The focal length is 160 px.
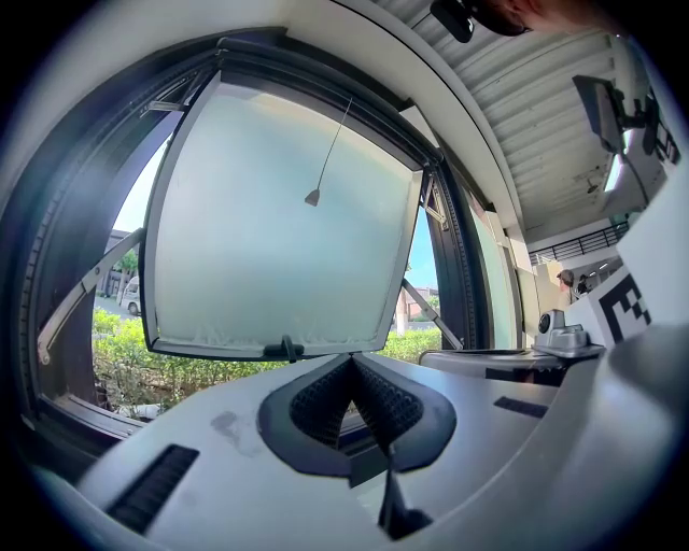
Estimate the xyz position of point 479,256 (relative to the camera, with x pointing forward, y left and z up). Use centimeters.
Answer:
(41.1, -39.2, 5.2)

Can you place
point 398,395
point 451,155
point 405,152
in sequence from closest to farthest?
point 398,395 → point 405,152 → point 451,155

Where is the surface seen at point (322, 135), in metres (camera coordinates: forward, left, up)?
(0.411, 0.081, 0.430)

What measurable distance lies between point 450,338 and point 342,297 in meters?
0.363

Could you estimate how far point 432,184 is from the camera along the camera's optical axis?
0.539m

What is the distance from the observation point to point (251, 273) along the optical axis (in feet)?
1.275

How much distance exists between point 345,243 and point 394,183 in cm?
32.3

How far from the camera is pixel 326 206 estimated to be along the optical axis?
1.519 ft

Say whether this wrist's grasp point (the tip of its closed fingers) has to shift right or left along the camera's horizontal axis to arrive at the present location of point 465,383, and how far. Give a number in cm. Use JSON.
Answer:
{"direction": "right", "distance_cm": 4.2}

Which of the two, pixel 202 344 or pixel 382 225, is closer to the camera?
pixel 202 344

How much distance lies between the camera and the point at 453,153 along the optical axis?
110.8 cm

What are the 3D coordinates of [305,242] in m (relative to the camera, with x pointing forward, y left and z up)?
(0.450, 0.123, 0.089)

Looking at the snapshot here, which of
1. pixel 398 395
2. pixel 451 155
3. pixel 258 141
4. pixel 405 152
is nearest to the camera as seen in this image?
pixel 398 395

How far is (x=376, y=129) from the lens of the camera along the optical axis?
0.432 metres

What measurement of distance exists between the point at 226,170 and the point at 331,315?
51.4 centimetres

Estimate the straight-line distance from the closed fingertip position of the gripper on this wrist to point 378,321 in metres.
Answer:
0.554

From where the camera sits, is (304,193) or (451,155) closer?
(304,193)

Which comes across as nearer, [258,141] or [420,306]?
[258,141]

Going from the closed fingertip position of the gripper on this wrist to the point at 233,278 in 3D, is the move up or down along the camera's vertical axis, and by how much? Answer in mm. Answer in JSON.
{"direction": "up", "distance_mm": 43}

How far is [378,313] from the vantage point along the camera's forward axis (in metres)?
0.628

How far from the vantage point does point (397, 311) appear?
1.996 ft

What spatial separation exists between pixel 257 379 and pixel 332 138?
1.980 feet

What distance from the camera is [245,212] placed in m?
0.357

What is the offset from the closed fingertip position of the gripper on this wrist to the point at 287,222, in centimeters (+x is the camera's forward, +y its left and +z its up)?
(30.7, 17.3, 19.4)

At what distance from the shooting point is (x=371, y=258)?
574 millimetres

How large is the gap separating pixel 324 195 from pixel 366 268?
0.278 metres

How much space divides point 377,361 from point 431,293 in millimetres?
510
